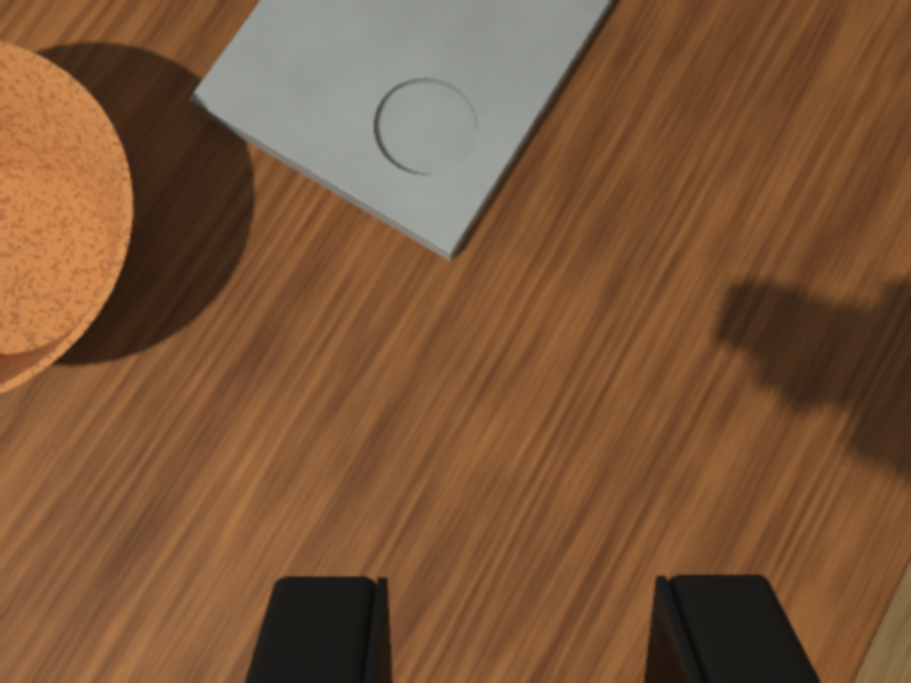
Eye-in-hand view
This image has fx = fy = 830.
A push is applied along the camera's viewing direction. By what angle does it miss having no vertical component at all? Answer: About 80°
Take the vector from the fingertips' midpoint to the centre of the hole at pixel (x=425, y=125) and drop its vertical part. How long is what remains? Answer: About 6 in
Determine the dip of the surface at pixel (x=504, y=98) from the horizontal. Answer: About 0°
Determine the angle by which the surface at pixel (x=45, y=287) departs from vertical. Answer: About 90°
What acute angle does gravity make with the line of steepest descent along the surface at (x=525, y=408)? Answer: About 90°
